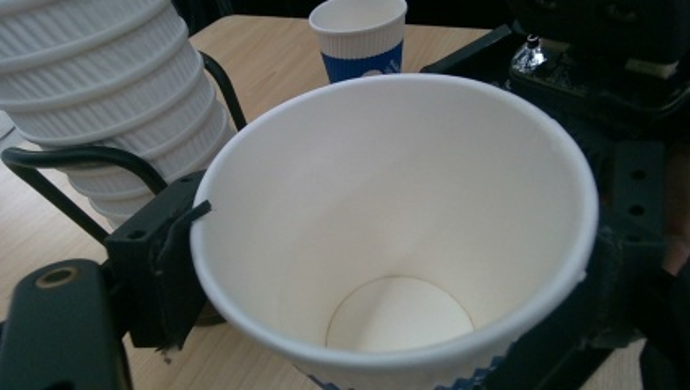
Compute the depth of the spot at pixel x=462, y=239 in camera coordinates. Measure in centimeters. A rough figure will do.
11 cm
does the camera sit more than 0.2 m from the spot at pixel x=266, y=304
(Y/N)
N
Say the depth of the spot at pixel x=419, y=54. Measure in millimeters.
413 mm
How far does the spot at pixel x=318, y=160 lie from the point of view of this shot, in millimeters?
105 mm
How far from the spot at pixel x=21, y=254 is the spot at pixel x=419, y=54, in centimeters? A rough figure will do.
43 cm
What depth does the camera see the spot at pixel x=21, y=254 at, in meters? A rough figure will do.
0.28 m
